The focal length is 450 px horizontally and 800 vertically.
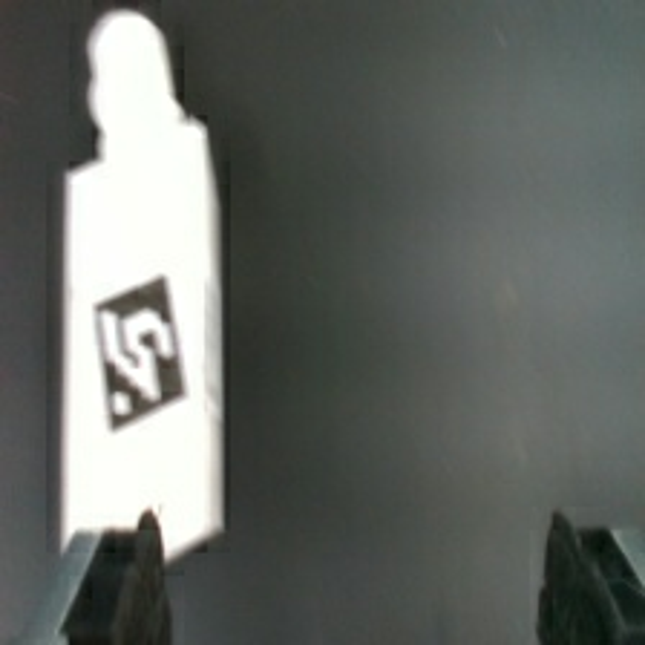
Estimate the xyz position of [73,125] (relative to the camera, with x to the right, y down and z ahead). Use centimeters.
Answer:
(-8.8, -3.8, 15.9)

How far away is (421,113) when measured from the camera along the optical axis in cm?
17.7

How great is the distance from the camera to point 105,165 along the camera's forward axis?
12.3cm

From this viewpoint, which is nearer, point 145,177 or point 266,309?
point 145,177

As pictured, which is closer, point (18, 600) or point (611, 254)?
point (18, 600)

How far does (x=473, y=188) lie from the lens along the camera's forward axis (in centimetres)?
17.6

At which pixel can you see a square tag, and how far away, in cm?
[139, 352], 11.8 cm

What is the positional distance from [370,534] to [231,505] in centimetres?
4.7

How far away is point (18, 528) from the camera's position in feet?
0.46

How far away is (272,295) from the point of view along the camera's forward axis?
0.16 meters

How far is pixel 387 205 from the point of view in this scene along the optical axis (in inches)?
6.70

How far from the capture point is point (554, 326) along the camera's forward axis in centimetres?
17.3

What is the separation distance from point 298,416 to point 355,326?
27mm

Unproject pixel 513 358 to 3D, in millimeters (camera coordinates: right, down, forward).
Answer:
(69, 9, 169)

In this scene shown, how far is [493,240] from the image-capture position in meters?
0.17

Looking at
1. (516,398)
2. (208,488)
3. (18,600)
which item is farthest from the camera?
(516,398)

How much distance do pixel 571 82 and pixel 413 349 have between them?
95 millimetres

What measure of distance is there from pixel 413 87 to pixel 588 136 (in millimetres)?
74
